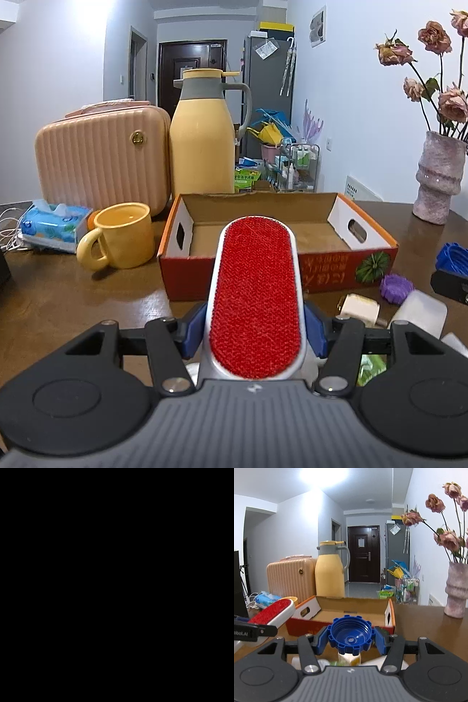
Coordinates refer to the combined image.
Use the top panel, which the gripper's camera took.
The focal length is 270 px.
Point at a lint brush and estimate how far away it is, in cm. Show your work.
Location: (255, 288)
Endpoints: (208, 297), (303, 307)
Size in the image = sqrt((303 - 208)^2 + (307 - 297)^2) = 96 px
Real size ≈ 5.1 cm
Distance from the camera = focal length * real size / size in the image = 270 * 5.1 / 96 = 14.3 cm
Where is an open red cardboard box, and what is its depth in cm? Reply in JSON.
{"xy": [329, 272], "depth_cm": 34.8}
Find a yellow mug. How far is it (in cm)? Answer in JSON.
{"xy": [124, 236], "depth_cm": 36.7}
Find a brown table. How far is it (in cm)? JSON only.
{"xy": [59, 306], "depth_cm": 30.2}
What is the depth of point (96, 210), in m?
0.501
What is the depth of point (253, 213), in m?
0.538
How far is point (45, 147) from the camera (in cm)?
41.0
